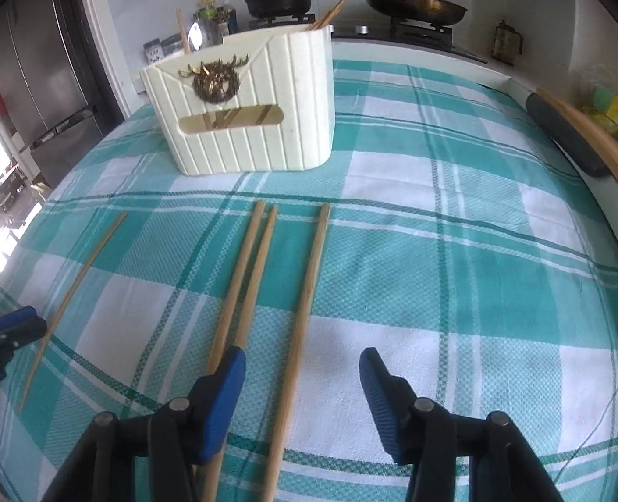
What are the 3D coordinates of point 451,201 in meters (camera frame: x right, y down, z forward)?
(0.120, -0.044, 0.203)

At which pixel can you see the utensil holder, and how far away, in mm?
(245, 109), 191 mm

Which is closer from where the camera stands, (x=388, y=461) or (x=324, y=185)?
(x=388, y=461)

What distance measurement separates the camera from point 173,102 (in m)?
0.18

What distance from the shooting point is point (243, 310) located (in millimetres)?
150

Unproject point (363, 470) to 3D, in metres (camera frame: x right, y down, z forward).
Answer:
(0.027, 0.104, 0.095)

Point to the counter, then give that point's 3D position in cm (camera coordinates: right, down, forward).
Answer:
(482, 284), at (11.7, 1.9, 15.3)

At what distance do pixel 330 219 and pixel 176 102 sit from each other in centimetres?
16.5

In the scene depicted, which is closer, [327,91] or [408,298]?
[408,298]

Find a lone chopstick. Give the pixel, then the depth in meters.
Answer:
(302, 324), 0.144 meters

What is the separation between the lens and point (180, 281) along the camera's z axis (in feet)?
0.56

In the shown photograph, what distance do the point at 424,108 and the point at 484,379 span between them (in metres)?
0.36

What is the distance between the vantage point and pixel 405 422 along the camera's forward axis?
0.210ft

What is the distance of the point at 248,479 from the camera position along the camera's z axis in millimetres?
94

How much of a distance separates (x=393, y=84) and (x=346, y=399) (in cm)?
48.3

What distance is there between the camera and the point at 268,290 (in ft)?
0.53

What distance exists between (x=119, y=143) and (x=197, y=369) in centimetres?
45.3

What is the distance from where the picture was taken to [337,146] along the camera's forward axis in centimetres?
26.2

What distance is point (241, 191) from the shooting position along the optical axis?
0.23 metres

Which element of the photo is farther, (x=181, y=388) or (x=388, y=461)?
(x=181, y=388)
